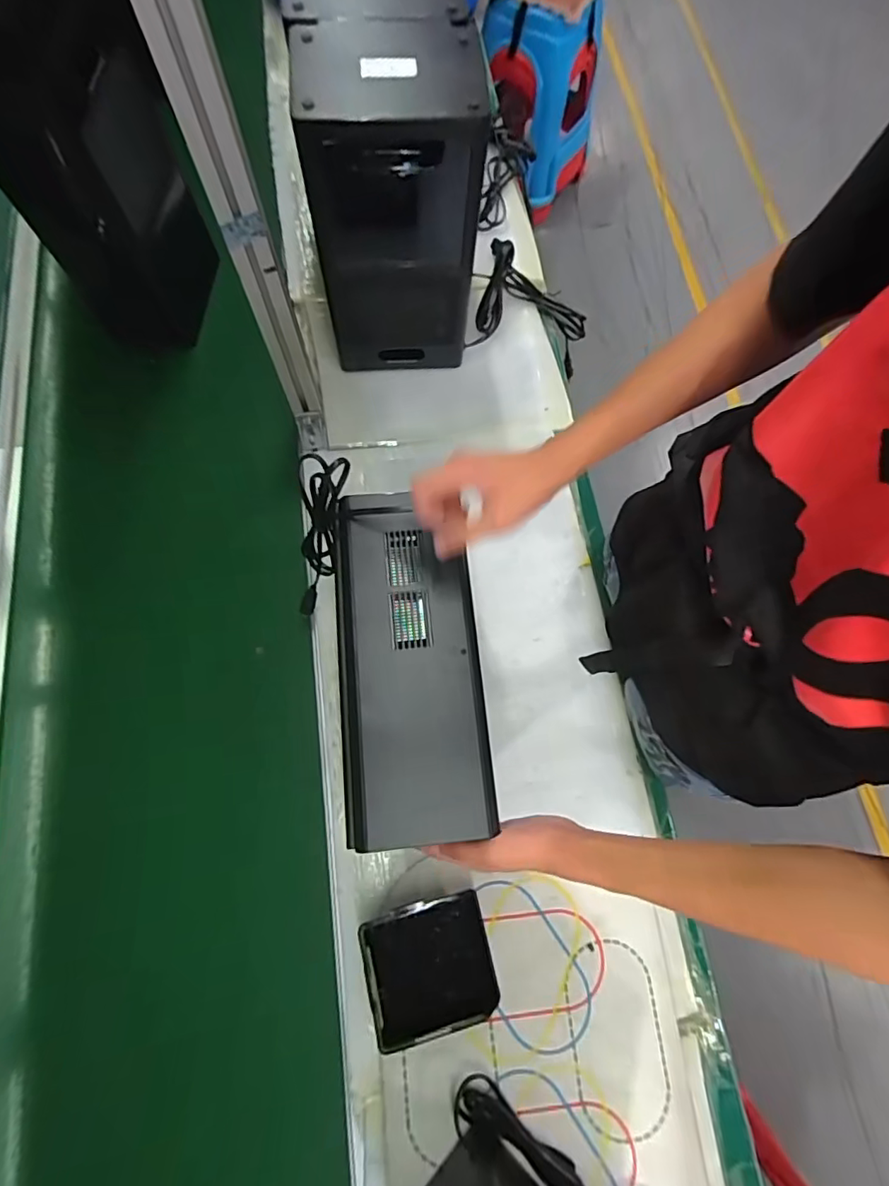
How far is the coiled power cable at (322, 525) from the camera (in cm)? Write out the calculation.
Endpoints: (309, 452), (309, 618)
True size ≈ 19.0 cm
Size in pixels = 618 − 452 = 166 px
Focal length ≈ 520 px
Distance from the camera = focal length × true size ÷ size in pixels = 520 × 19.0 ÷ 166 = 59.5 cm
